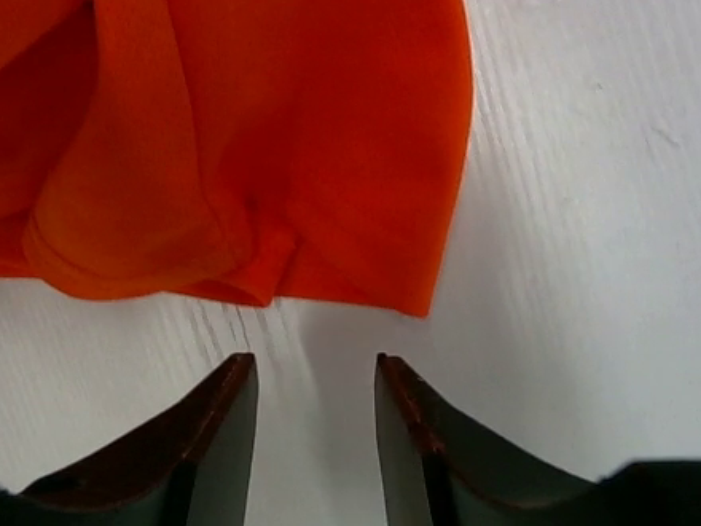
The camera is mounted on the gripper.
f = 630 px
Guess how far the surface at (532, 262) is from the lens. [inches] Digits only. 6.7
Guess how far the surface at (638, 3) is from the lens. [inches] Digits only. 6.4
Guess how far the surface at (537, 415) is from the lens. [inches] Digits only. 6.8
